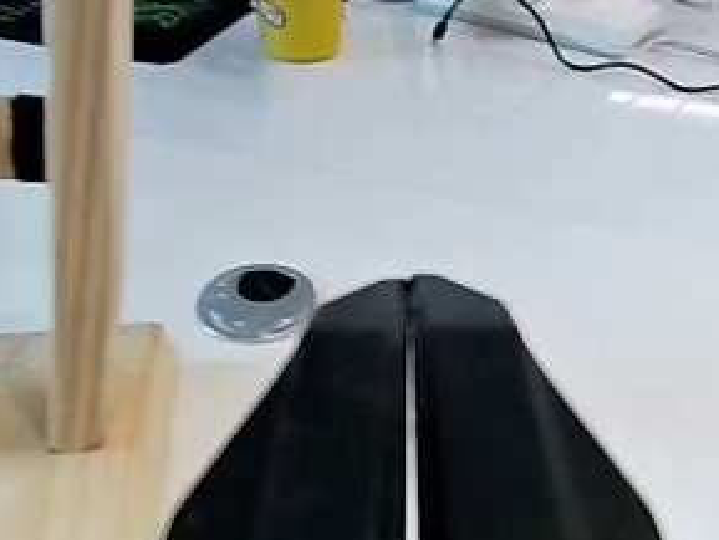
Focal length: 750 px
1. Am I right that pixel (610,43) is closer to the camera than pixel (245,1), or not? Yes or no?
Yes
2. In this photo, does pixel (561,93) lie less than 10 inches from the point the shot was taken from? Yes or no?
No
3. How far away does pixel (274,172) sit from the point where this was shot? Measure in inches. Digits only.
19.1
4. what depth is pixel (565,227) at
Measure in inches. Digits only.
17.1
5. Calculate the distance from pixel (561,93) to pixel (274,172). Measure in inches. Digits only.
10.0
6. how about pixel (667,282), is it farther than 20 inches from the camera
Yes or no?
No
